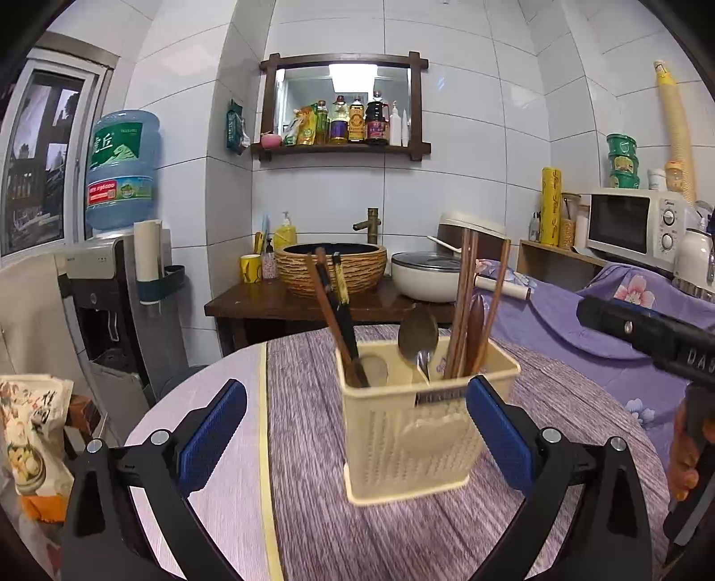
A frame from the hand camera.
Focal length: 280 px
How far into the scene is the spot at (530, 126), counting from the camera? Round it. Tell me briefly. About 98 cm.
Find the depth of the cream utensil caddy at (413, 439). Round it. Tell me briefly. Estimated at 19 cm.
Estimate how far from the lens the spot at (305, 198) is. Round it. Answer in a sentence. The camera is 112 cm from the spot at (305, 198).
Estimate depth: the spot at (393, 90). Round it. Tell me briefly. Close to 97 cm.
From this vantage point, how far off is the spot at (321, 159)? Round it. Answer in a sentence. I'd say 107 cm.
